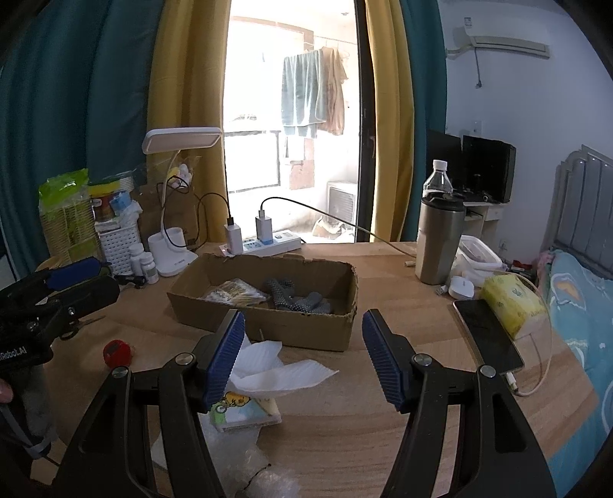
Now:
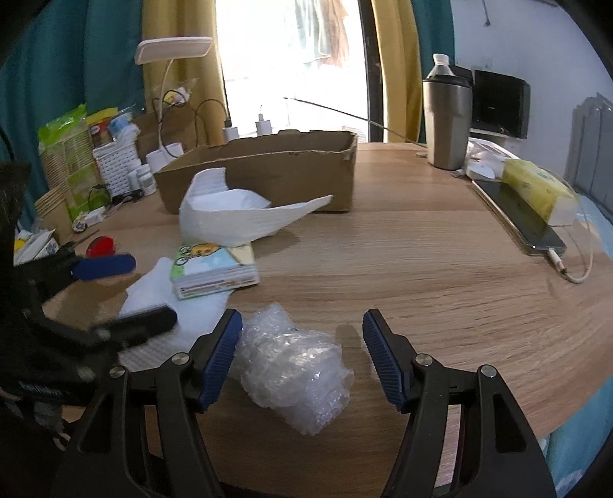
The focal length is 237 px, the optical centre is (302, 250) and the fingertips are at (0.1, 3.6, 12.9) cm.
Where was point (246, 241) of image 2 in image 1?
[271, 397]
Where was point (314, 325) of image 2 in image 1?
[321, 455]
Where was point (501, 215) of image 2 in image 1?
[472, 341]
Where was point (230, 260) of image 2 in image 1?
[260, 411]
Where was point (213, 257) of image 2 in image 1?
[247, 408]
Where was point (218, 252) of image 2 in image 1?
[250, 403]
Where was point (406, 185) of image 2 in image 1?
[392, 312]
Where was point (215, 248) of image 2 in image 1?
[247, 399]
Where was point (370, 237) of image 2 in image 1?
[361, 379]
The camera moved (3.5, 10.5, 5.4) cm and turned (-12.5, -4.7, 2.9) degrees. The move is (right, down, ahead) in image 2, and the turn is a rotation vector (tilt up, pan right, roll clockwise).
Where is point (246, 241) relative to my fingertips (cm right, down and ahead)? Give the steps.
Same point in image 1: (271, 397)
Lens distortion: too large to triangulate
Depth ≈ 17.3 cm
Right of the camera = (x − centre x) × depth ÷ focal length = (246 − 302) × 17.3 ÷ 237 = -4.1 cm
Down from the camera = (y − centre y) × depth ÷ focal length = (241 − 250) × 17.3 ÷ 237 = -0.7 cm
From the fingertips = (right, down, depth) − fingertips = (-4.1, -0.7, 17.3) − (0.1, 3.6, 12.9) = (-4.2, -4.3, 4.4) cm
Between the fingers? no
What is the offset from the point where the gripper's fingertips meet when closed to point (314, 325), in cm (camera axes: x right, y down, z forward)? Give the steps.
Same point in image 1: (321, 455)
Lens distortion: too large to triangulate
Depth ≈ 14.3 cm
Right of the camera ≈ 0.7 cm
Down from the camera ≈ 4.7 cm
From the fingertips = (right, down, depth) − fingertips = (0.7, 4.7, 14.3) − (0.1, 3.6, 12.9) = (0.6, 1.1, 1.4) cm
Between the fingers? maybe
